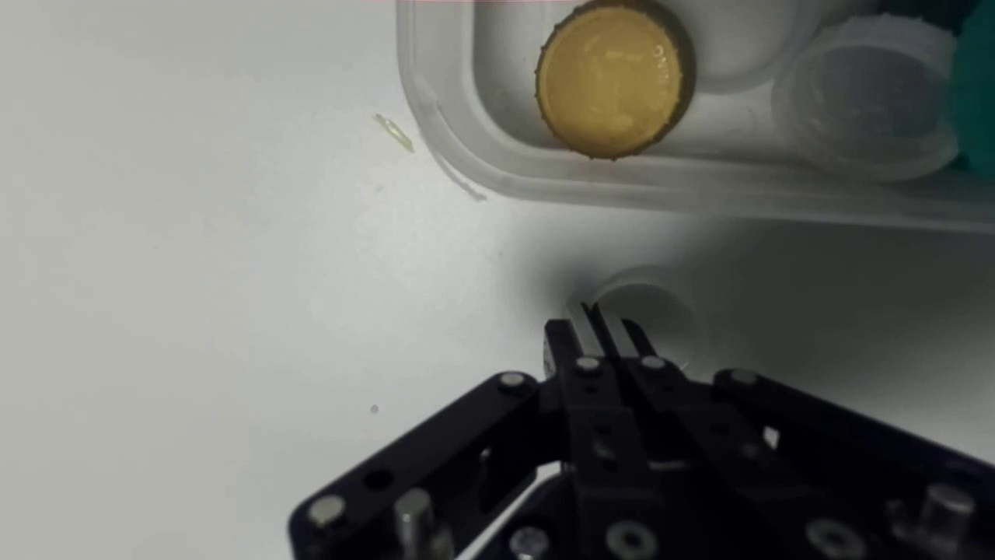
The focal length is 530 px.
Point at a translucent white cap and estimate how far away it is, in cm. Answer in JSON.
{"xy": [863, 102], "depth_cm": 12.7}
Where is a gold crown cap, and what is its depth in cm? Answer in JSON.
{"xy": [611, 81], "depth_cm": 13.1}
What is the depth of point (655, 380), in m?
0.12
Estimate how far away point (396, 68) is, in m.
0.16
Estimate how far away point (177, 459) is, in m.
0.22
